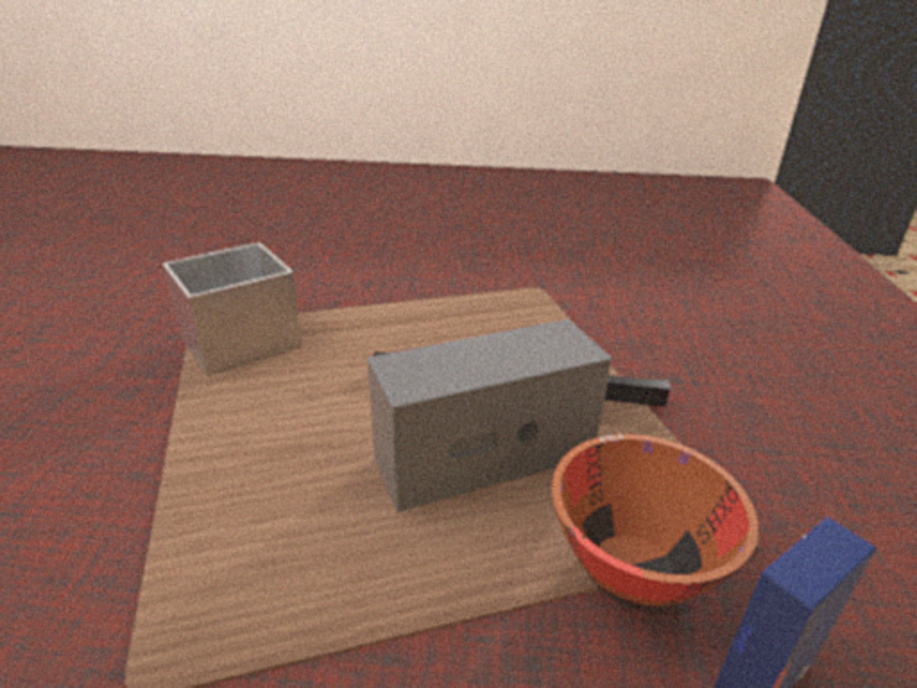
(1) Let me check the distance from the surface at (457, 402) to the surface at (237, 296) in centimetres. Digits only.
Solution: 21.4
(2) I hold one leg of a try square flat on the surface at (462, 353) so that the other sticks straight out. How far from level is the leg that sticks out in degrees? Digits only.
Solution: 90
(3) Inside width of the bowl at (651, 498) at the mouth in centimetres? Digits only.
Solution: 8.7
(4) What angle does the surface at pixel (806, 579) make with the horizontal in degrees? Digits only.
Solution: 0
